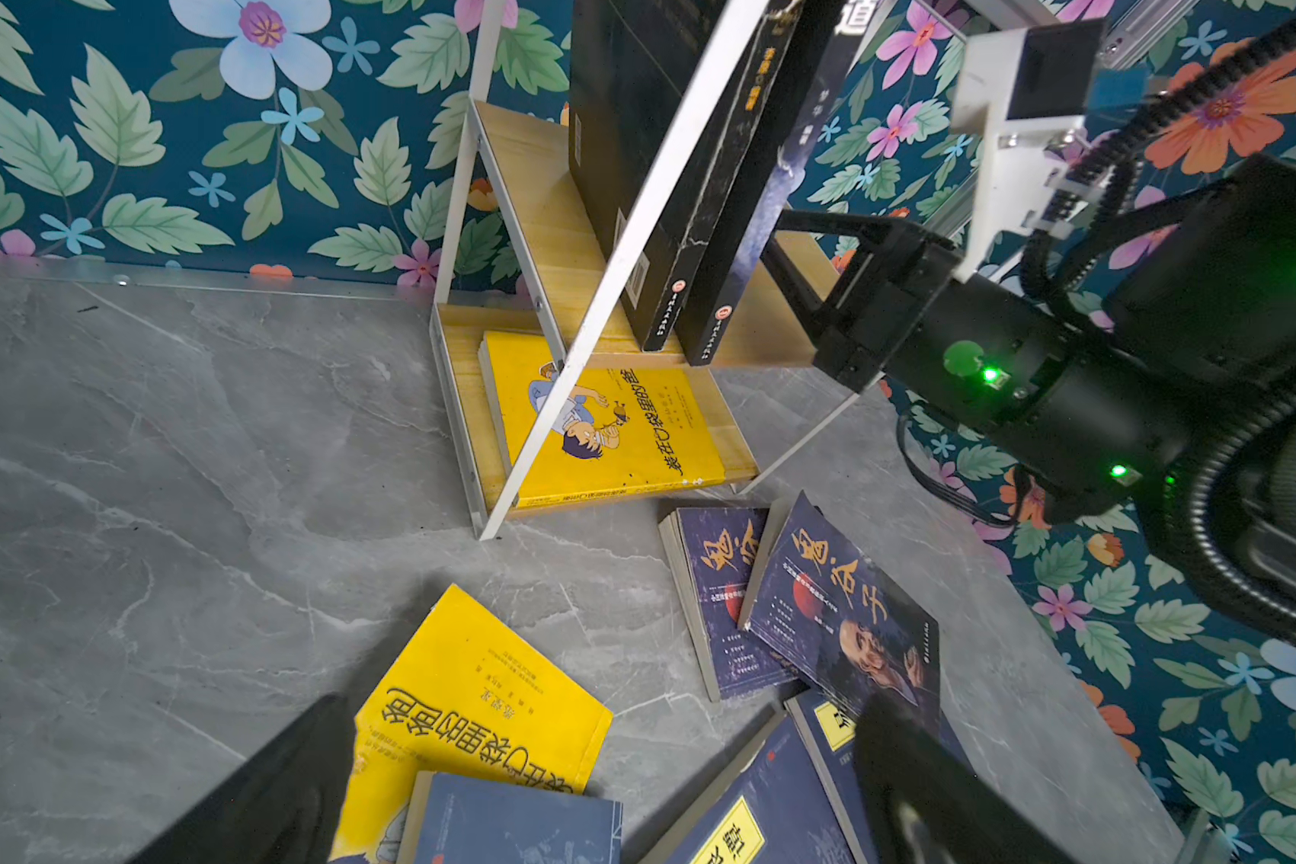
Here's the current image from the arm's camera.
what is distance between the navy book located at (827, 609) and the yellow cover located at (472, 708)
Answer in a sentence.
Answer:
The yellow cover located at (472, 708) lies at a distance from the navy book located at (827, 609) of about 325 millimeters.
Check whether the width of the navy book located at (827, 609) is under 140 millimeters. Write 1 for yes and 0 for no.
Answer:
0
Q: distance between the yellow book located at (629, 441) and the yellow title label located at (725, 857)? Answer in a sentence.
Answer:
The straight-line distance between the yellow book located at (629, 441) and the yellow title label located at (725, 857) is 284 millimeters.
